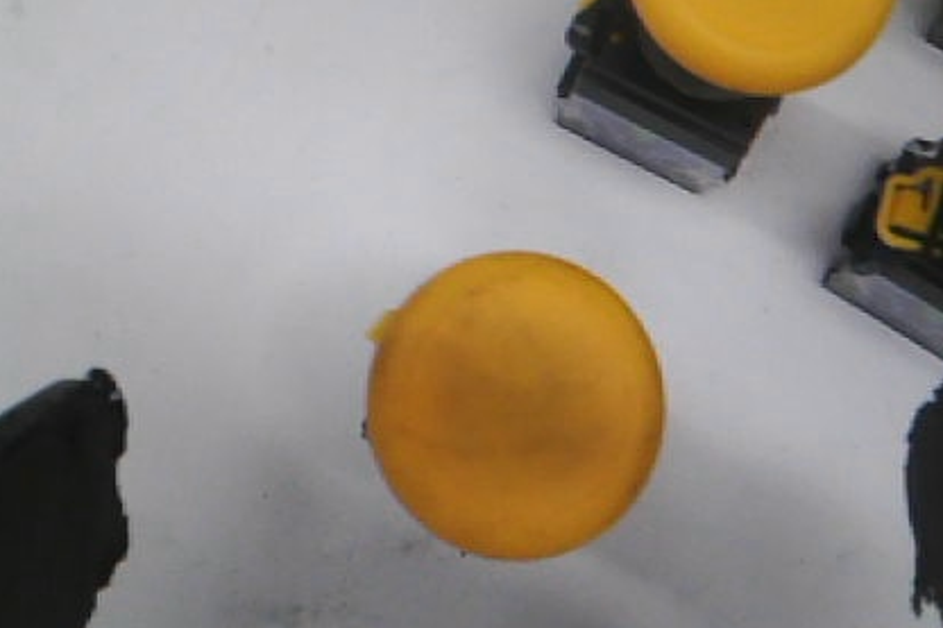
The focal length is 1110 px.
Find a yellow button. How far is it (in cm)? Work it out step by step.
Position in the image: (515, 395)
Endpoints: (515, 252), (515, 558)
Size in pixels = 558 - 252 = 306 px
Actual size: about 3.8 cm
Depth = focal length * actual size / size in pixels = 1110 * 3.8 / 306 = 13.8 cm
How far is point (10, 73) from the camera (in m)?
0.21
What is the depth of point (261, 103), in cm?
21.8
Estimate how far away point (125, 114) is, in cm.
21.5
